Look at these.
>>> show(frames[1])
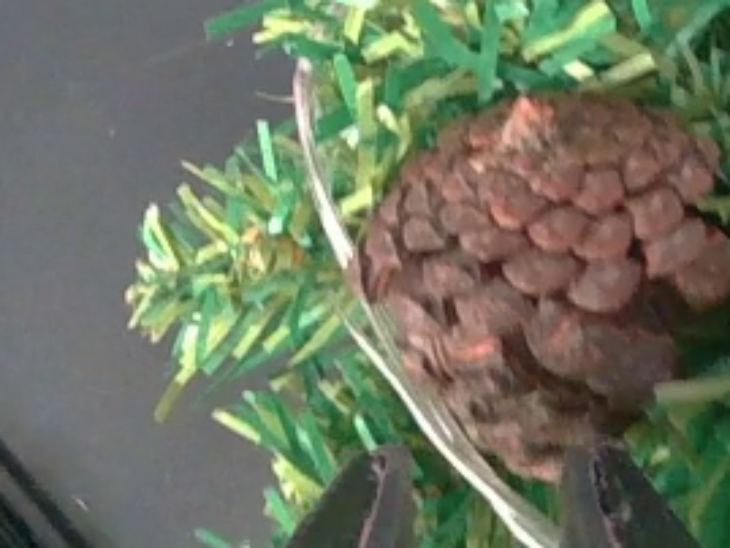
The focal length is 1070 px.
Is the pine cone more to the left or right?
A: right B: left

A

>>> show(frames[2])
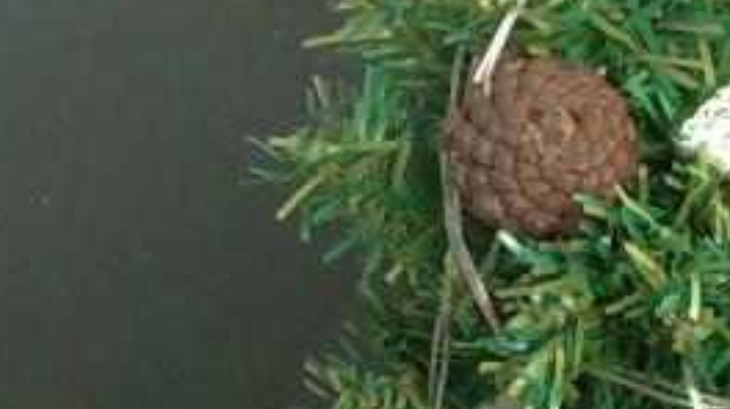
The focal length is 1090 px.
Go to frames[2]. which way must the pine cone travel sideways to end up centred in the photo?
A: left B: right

A

